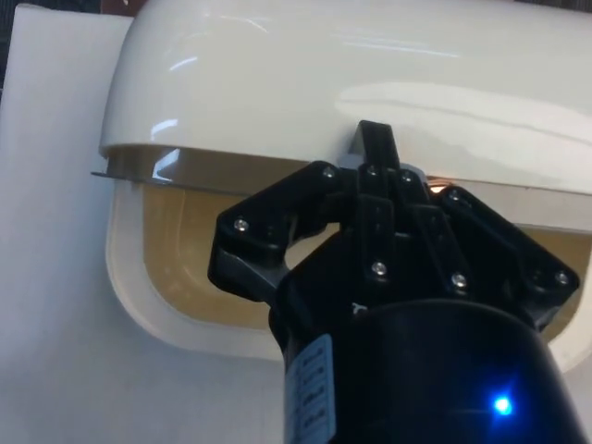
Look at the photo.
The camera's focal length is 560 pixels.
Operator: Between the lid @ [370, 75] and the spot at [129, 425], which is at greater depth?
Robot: My answer is the spot at [129, 425].
